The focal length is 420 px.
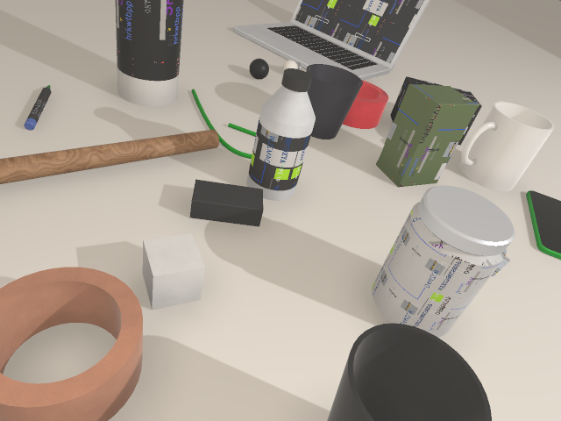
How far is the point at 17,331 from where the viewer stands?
289 millimetres

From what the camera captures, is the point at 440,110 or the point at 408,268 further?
the point at 440,110

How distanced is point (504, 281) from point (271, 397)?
12.33 inches

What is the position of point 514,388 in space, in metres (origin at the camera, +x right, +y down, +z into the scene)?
(0.203, 0.154, 0.361)

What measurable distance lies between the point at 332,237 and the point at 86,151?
28.7cm

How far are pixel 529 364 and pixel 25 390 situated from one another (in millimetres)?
404

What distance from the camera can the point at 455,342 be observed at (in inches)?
15.25

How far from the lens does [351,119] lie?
70.2cm

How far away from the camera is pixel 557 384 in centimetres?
37.4

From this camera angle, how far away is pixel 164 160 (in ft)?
1.690

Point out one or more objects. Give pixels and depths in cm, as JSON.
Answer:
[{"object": "box", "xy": [424, 134], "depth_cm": 53.6}, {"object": "marker", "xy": [38, 109], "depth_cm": 52.6}]

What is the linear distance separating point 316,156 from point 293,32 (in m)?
0.579

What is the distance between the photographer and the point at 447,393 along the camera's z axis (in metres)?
0.249

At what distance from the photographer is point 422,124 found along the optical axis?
0.534 metres

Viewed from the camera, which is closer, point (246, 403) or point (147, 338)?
point (246, 403)

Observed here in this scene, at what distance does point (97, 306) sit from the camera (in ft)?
1.011

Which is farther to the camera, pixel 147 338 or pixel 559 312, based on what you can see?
pixel 559 312

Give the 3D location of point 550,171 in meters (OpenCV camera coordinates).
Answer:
(0.481, -0.070, 0.743)
